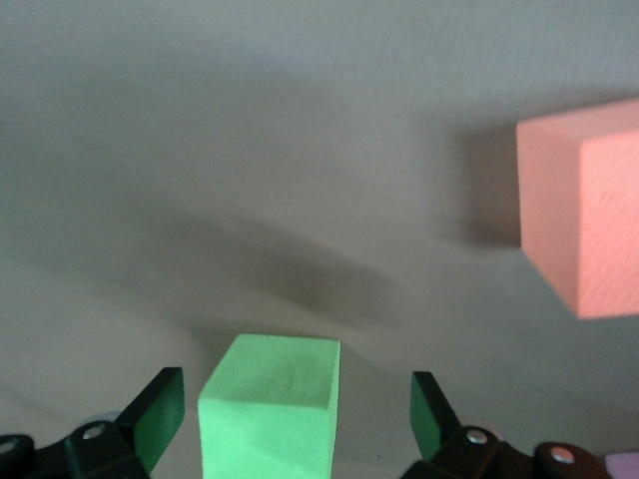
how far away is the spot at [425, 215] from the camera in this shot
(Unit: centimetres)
The depth is 18.1 cm.
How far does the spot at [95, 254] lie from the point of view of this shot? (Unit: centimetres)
I'd estimate 21.8 cm.
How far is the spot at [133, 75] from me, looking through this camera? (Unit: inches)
Roughly 7.0 in.
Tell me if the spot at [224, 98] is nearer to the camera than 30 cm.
Yes.
